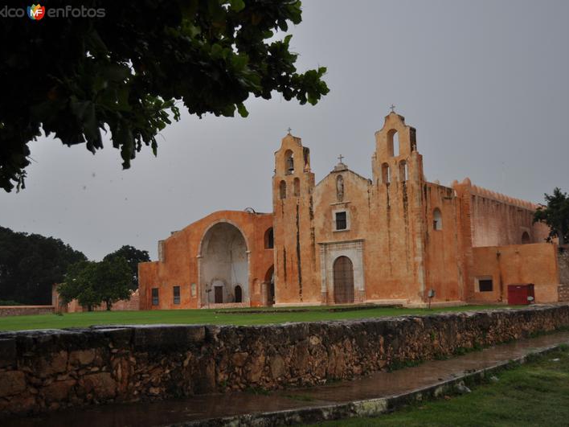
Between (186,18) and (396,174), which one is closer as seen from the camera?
(186,18)

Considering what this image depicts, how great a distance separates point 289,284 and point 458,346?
2389cm

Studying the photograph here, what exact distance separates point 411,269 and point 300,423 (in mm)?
26087

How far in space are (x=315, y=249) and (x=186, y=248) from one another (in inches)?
406

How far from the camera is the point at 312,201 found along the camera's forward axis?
115ft

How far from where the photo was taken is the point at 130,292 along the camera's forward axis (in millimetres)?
43024

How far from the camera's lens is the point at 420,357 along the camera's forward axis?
1023cm

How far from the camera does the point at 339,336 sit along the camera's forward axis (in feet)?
27.7

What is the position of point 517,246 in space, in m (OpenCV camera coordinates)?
(11.60, 1.64, 32.87)

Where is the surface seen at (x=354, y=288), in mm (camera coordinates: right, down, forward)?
(3505, 3768, 33409)

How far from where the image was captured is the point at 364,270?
32.9 metres

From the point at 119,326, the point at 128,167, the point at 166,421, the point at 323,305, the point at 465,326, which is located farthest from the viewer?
the point at 323,305

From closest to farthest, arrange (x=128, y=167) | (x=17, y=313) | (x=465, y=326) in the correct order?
(x=128, y=167) → (x=465, y=326) → (x=17, y=313)

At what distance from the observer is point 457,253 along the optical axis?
3358cm

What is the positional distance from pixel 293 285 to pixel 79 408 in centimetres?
2970

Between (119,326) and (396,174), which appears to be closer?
(119,326)

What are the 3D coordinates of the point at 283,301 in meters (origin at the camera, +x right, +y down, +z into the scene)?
(-0.06, 4.68, 35.13)

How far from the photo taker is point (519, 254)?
32.9 meters

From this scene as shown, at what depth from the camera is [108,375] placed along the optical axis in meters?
5.90

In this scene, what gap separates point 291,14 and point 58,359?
338cm

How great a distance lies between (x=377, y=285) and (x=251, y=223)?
978 cm

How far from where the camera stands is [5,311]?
37.8 m
